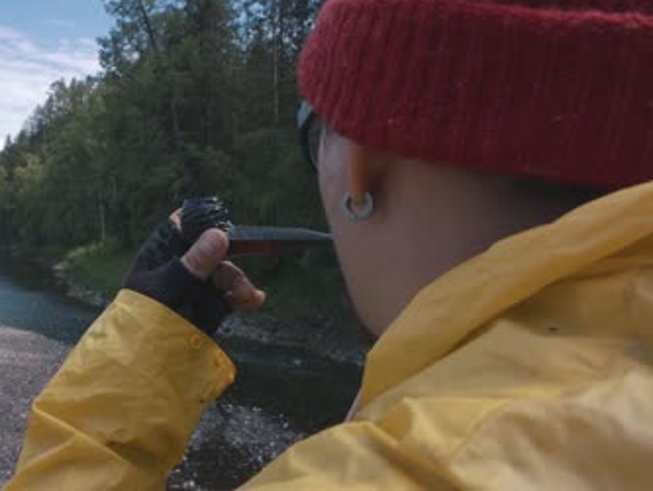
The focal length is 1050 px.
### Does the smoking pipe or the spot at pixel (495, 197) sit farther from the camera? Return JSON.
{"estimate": "smoking pipe"}

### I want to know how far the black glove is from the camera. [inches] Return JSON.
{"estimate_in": 34.6}

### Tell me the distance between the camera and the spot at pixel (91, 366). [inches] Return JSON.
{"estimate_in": 33.5}

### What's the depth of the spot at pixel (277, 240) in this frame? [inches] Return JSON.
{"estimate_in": 36.6}

